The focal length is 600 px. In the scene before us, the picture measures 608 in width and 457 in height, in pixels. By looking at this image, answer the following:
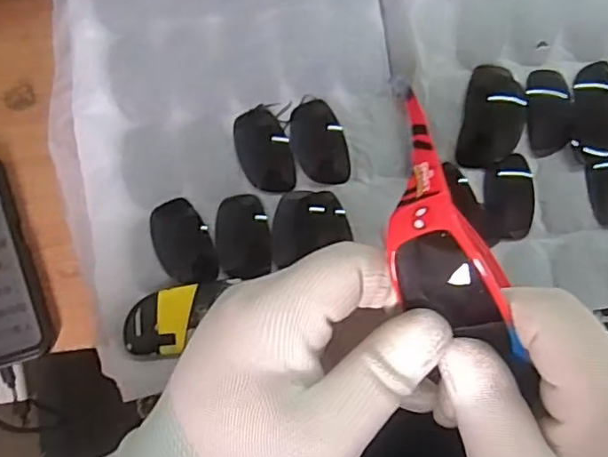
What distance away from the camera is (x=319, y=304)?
20.3 centimetres

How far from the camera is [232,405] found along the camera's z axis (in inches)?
7.70

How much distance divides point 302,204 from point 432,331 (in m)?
0.197

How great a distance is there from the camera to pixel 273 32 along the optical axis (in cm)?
40.0

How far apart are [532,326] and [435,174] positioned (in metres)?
0.062

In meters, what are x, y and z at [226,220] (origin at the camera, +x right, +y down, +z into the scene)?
(-0.046, -0.003, 0.396)

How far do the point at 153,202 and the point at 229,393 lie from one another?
0.217 meters

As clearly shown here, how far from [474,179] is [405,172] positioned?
0.046 m

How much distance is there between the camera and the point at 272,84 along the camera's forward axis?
0.401 metres

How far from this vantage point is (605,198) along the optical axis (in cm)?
41.4

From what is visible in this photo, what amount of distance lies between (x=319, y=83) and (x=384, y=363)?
24.6 cm

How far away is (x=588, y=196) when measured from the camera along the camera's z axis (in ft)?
1.265

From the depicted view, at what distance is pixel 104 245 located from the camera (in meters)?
0.386

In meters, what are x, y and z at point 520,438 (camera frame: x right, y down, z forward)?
(0.074, 0.071, 0.191)

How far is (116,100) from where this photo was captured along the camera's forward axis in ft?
1.311

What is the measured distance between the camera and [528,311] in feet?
0.635

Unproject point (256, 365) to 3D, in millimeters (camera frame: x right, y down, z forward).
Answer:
(-14, 46, 198)

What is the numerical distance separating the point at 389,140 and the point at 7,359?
0.347 meters
